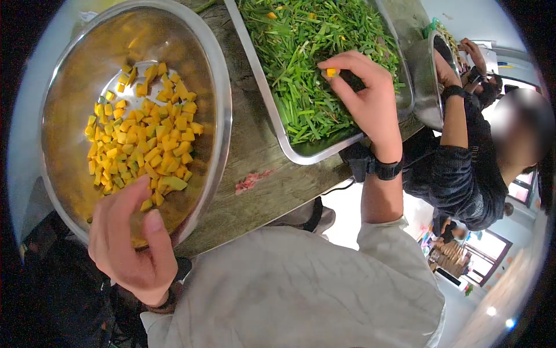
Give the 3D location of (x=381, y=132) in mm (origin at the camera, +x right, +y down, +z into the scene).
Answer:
(138, -51, 211)

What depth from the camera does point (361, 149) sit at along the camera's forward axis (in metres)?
0.261

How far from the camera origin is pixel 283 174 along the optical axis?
28.5 centimetres

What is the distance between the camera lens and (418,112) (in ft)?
1.034

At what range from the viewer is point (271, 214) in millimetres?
295

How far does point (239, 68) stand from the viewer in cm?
22.5

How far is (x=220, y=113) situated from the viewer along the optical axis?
134mm

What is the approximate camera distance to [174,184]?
0.195m

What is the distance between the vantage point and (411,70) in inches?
10.51

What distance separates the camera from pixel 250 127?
0.823ft
